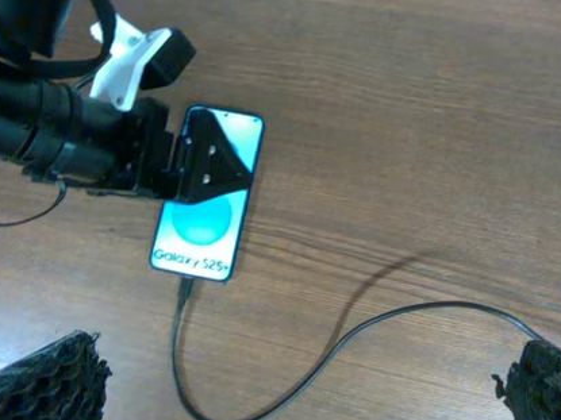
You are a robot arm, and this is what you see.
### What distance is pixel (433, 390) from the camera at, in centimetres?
~35.7 cm.

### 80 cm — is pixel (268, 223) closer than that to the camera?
Yes.

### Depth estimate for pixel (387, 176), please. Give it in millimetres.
~399 mm.

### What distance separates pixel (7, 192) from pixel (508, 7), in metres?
~0.534 m.

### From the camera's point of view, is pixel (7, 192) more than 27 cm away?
Yes.

